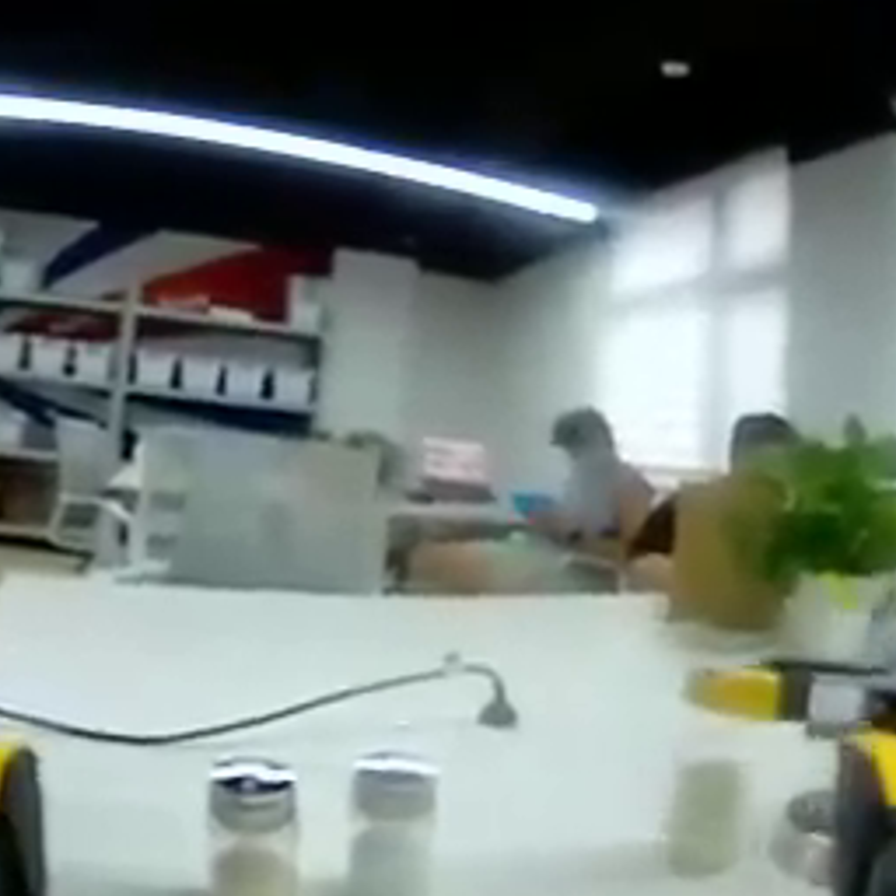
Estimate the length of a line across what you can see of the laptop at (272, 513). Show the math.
Actual size ~ 48.7 cm
Edge pixels: (184, 507), (386, 522)
Apparent size = sqrt((386 - 184)**2 + (522 - 507)**2) = 203 px
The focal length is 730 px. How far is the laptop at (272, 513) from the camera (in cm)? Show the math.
Depth = focal length * actual size / apparent size = 730 * 48.7 / 203 = 175.1 cm
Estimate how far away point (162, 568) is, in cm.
159.7
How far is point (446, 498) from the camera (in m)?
3.653
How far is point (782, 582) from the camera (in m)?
1.105
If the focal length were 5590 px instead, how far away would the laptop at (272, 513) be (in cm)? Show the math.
Depth = focal length * actual size / apparent size = 5590 * 48.7 / 203 = 1341.0 cm
